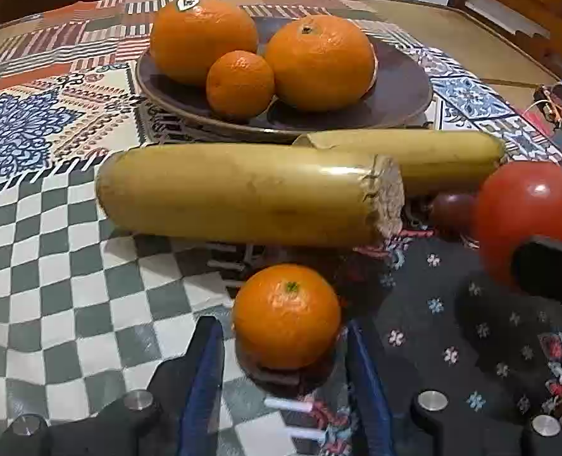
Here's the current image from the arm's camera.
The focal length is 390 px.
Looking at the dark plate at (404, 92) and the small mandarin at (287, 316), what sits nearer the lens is the small mandarin.
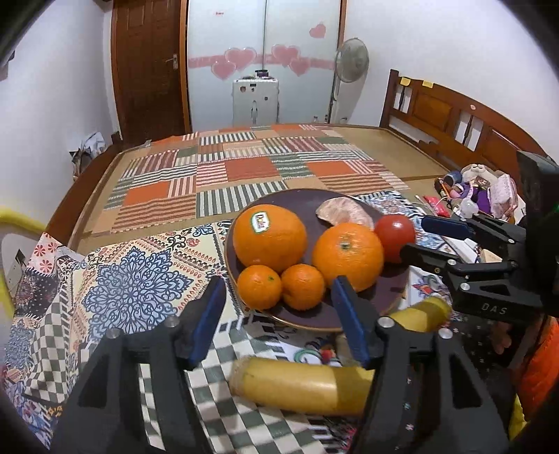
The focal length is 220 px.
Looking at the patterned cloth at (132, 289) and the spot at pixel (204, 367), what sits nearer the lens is the spot at pixel (204, 367).
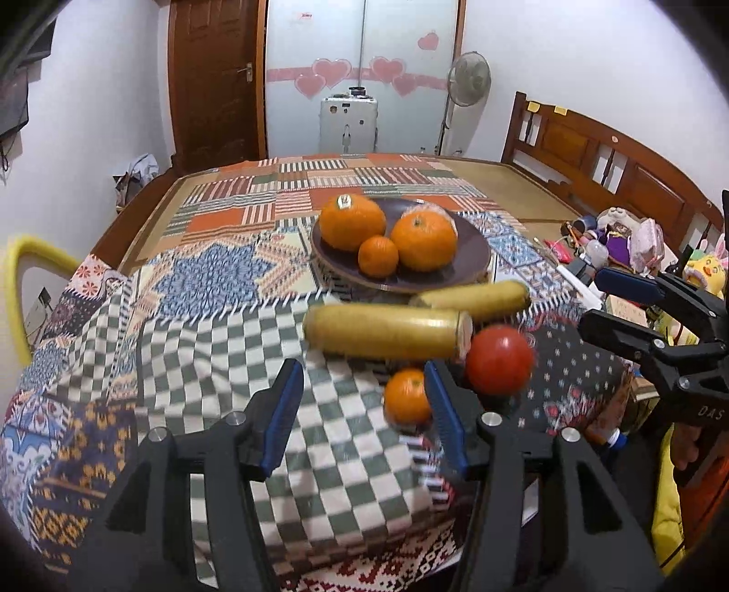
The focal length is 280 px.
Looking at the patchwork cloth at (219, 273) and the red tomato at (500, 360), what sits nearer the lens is the red tomato.
